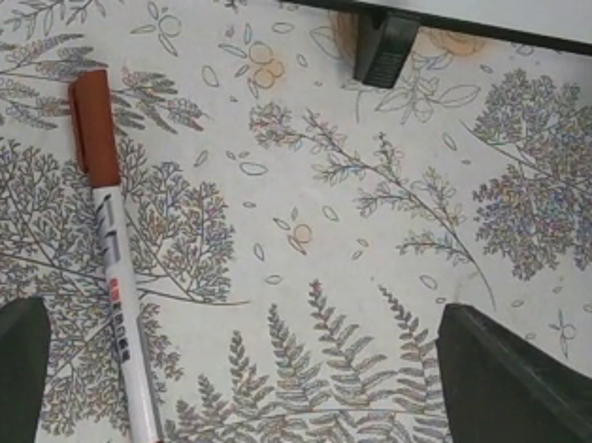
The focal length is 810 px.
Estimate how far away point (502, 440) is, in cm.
11.2
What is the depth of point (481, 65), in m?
0.346
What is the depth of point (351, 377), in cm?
32.2
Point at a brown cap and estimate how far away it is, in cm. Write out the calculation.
Location: (91, 89)
Edges: (86, 73), (102, 187)
Size in the image = sqrt((102 - 86)^2 + (187 - 73)^2) = 115 px
True size: about 4.0 cm
Distance from the camera = focal length * true size / size in the image = 810 * 4.0 / 115 = 28.2 cm
